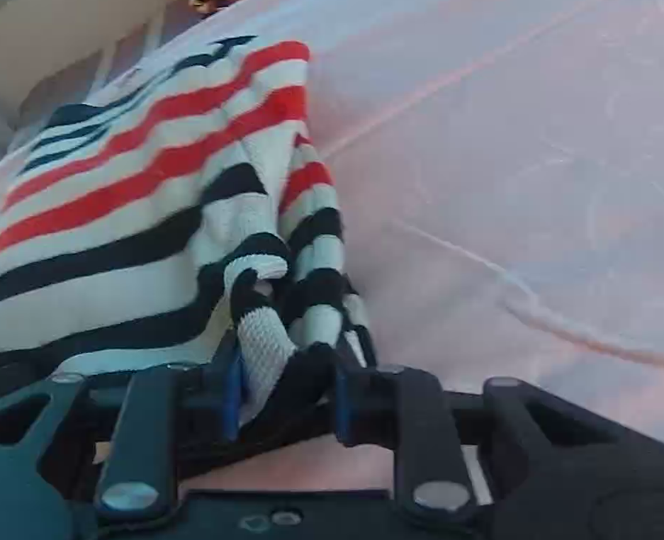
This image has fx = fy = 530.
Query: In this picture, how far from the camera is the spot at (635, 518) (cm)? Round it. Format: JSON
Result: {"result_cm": 5}
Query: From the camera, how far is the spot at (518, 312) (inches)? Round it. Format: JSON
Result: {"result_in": 7}
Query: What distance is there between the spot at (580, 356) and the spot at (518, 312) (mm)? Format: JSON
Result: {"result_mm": 27}
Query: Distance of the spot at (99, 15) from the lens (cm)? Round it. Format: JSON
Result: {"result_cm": 160}
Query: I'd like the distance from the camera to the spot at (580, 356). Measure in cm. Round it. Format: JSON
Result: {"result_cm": 15}
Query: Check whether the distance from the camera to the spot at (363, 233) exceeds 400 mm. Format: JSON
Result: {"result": false}
